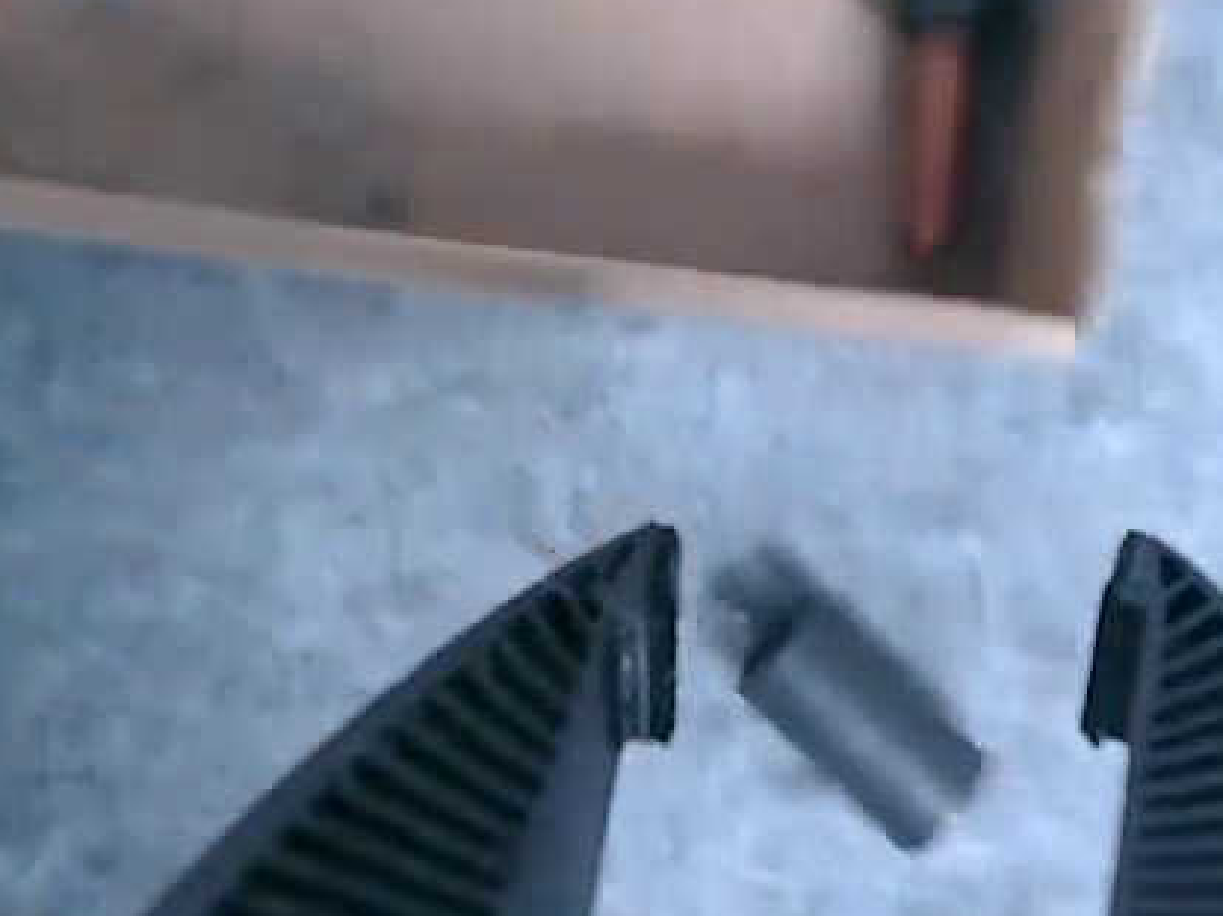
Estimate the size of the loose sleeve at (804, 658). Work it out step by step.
Physical size ≈ 4.6 cm
Endpoints: (716, 574), (959, 807)
Apparent size = √((959 − 716)² + (807 − 574)²) = 337 px
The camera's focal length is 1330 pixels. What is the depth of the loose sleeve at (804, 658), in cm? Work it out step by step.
Depth = focal length × physical size ÷ apparent size = 1330 × 4.6 ÷ 337 = 18.2 cm
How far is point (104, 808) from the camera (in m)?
0.192
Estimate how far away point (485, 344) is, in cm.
19.2
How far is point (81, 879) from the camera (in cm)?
19.2
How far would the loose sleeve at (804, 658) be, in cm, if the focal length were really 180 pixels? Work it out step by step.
Depth = focal length × physical size ÷ apparent size = 180 × 4.6 ÷ 337 = 2.5 cm
